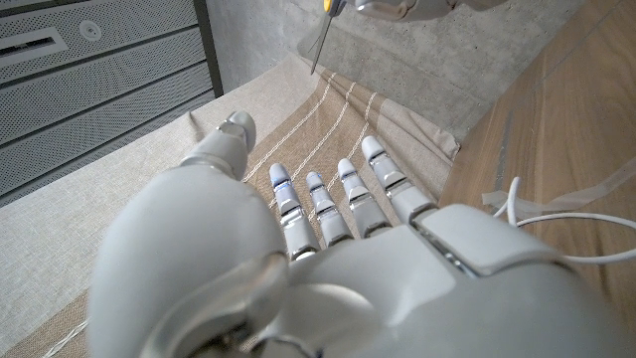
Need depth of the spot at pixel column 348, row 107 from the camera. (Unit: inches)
35.9 inches.

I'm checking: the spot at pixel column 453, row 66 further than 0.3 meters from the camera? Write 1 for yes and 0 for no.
1

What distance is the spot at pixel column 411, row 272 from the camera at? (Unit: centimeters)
5.9 centimeters.

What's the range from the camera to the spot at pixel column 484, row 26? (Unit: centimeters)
67.6 centimeters.

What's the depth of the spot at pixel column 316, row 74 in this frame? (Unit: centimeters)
101.3 centimeters.

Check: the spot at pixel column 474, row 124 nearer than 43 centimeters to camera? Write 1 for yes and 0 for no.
0

